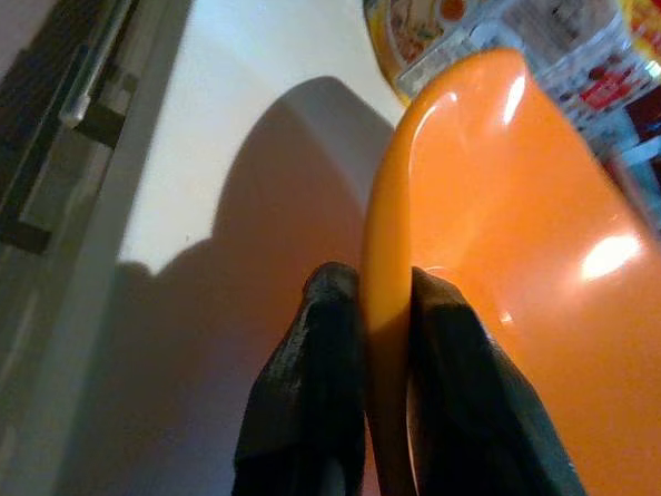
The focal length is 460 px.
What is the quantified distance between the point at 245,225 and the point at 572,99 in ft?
0.75

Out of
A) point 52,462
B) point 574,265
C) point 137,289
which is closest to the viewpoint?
point 52,462

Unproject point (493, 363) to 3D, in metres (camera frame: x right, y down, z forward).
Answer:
(0.024, 0.017, 0.065)

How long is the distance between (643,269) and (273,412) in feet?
0.71

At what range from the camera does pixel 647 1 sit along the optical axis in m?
0.25

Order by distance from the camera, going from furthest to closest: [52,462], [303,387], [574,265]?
[574,265], [52,462], [303,387]

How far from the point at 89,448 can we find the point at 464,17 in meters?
0.25

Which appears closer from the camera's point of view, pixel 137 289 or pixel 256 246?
pixel 137 289

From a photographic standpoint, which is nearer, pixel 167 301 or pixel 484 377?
pixel 484 377

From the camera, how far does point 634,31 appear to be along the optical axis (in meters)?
0.24

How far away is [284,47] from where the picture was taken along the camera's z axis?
0.623 ft

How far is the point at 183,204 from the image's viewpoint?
122 millimetres

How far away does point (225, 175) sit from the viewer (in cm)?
13.6

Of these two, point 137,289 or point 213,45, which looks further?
point 213,45

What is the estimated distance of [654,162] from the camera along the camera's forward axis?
324 mm

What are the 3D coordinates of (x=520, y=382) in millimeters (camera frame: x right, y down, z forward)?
(27, 20, 65)

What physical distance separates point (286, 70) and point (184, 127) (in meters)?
0.07

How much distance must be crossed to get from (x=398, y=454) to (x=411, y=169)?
53 millimetres

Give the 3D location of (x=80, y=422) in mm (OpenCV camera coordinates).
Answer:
(-47, 33, 86)

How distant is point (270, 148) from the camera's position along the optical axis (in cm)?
15.6

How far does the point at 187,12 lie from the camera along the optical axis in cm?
15.7

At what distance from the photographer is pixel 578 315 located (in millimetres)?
212

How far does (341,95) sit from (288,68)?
0.03 metres
